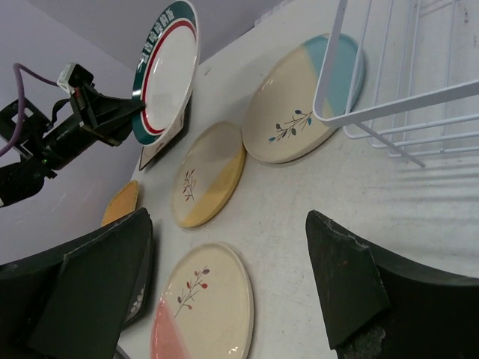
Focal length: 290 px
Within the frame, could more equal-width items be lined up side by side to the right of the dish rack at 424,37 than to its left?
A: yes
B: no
B
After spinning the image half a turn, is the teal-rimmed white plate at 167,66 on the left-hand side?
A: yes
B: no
B
